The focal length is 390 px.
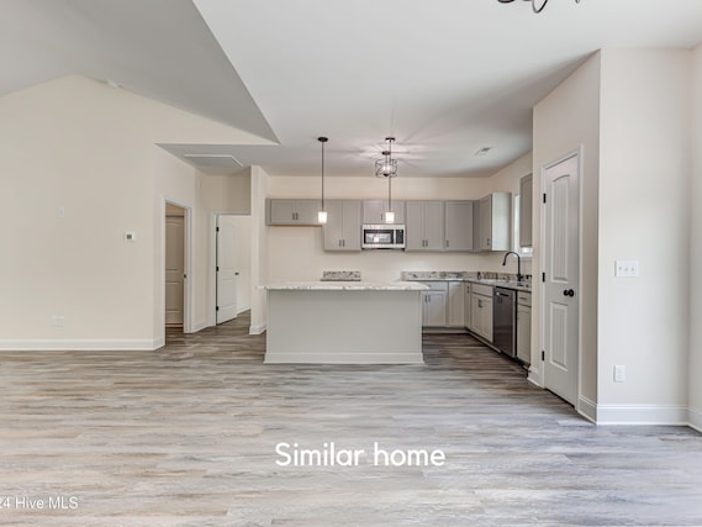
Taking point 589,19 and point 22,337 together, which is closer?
point 589,19

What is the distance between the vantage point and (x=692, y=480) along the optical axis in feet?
6.85

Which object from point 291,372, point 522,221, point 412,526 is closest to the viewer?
point 412,526

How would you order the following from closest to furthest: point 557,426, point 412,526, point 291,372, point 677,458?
1. point 412,526
2. point 677,458
3. point 557,426
4. point 291,372

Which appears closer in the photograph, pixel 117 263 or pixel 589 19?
pixel 589 19

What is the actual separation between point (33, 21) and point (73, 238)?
2615 millimetres

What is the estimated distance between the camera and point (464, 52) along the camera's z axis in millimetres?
2933

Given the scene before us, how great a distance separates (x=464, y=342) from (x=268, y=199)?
4.07m

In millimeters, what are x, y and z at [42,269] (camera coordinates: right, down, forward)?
(-4061, 81, 5242)

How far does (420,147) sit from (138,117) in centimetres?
376

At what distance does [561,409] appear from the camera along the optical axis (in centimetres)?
313

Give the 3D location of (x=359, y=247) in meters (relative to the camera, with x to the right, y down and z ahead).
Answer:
(0.16, -0.29, 6.97)

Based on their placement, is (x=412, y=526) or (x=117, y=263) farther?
(x=117, y=263)

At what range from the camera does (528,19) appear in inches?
98.9

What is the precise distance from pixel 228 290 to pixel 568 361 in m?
6.35

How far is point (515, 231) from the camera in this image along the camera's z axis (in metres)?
6.13

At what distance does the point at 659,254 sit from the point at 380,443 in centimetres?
245

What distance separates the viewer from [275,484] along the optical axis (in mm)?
2100

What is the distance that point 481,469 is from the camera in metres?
2.22

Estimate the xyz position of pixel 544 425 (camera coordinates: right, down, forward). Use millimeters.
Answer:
(1422, 1185, 2825)

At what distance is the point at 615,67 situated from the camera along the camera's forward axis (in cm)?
283

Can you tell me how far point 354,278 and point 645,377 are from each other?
4860mm

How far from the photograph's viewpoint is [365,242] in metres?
6.96
